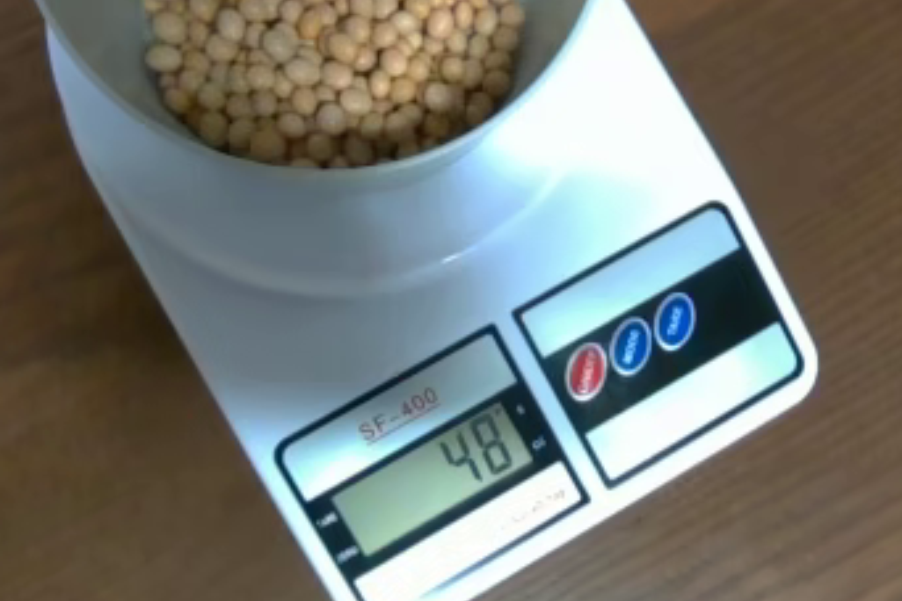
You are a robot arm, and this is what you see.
### Next: overall length of the display near <473, 454>.
2.0 inches

### Can you measure the display near <473, 454> to the scale near <491, 328>?
1.4 inches

### What gripper opening do I need for the display near <473, 454>?
0.7 inches

### How far away does the display near <473, 454> sit from the point where this was shot?
9.1 inches

### What's the depth to the scale near <491, 328>?
9.1 inches

